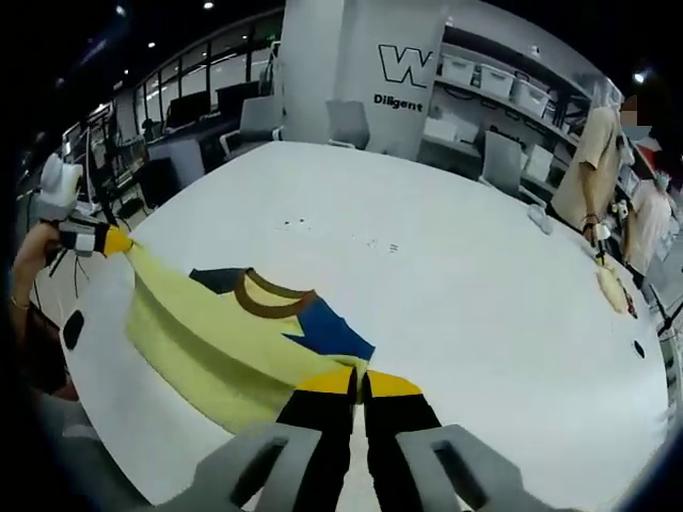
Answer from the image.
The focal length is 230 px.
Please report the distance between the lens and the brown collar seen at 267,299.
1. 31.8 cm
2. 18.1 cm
1. 31.8 cm
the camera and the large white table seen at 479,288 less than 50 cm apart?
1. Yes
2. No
1. Yes
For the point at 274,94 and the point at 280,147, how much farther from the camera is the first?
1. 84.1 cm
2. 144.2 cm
1. 84.1 cm
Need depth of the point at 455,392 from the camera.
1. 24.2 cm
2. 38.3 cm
1. 24.2 cm
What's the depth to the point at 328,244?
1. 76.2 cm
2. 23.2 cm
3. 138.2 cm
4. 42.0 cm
4. 42.0 cm
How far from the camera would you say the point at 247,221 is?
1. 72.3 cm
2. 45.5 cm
2. 45.5 cm
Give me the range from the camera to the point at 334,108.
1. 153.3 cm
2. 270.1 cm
1. 153.3 cm
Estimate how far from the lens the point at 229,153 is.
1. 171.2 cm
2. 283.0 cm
1. 171.2 cm
